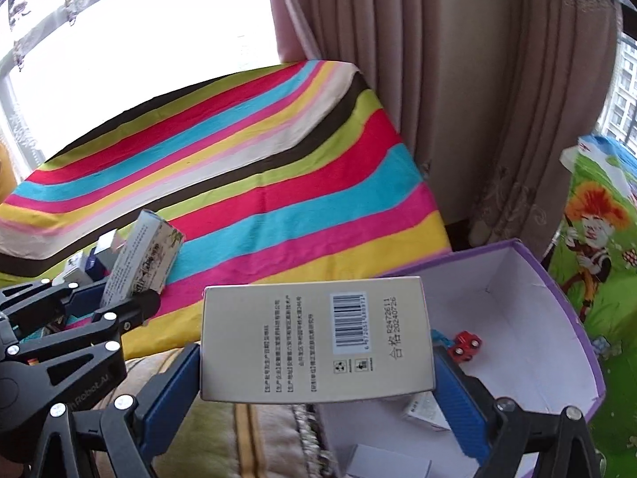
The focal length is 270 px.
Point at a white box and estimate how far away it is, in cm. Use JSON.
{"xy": [318, 340], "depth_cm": 10.3}
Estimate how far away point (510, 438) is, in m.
0.05
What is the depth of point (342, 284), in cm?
11.2
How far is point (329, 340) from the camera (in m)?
0.10
